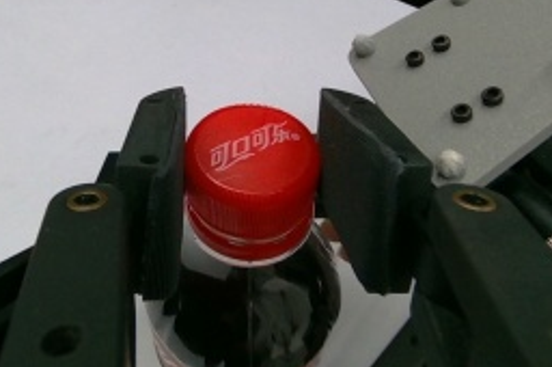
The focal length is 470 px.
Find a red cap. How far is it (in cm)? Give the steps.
Position in the image: (253, 162)
Edge pixels: (252, 106), (252, 262)
Apparent size = 262 − 106 = 156 px
Actual size ≈ 3.4 cm
Depth = focal length × actual size / apparent size = 470 × 3.4 / 156 = 10.2 cm
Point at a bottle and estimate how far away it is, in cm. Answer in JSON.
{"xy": [244, 322], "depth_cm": 11.6}
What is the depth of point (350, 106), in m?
0.097
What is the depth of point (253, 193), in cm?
9.2
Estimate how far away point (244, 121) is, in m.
0.105
